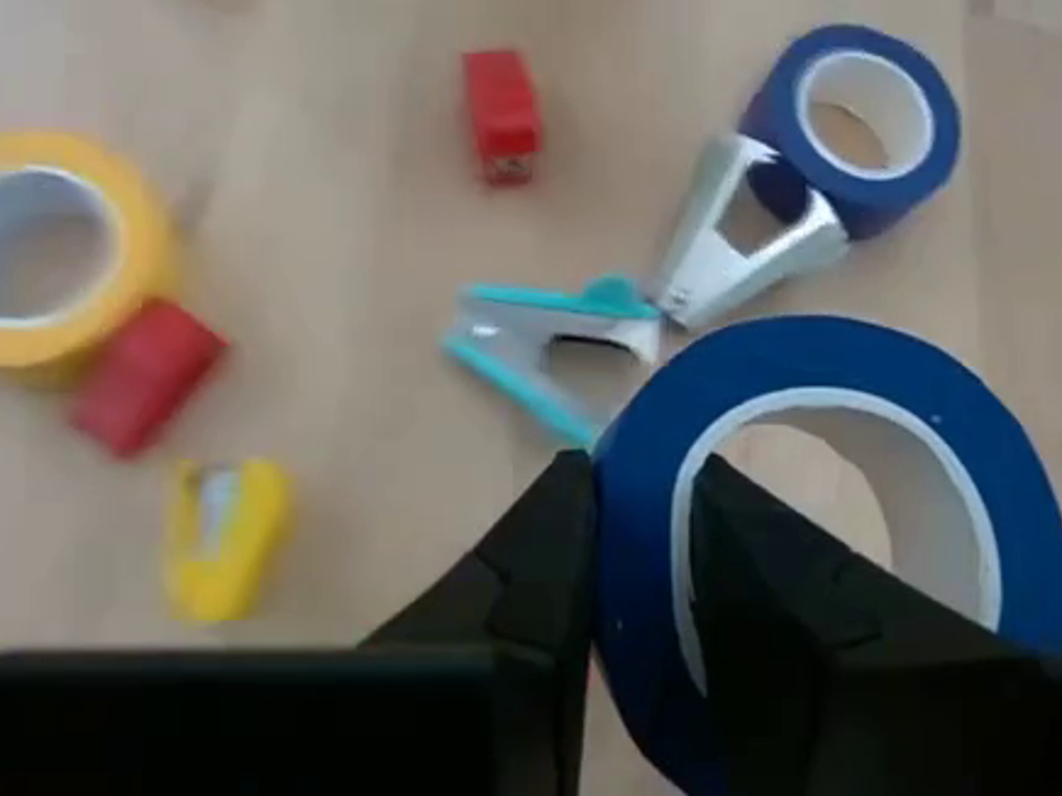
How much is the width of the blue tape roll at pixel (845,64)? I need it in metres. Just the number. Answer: 0.060
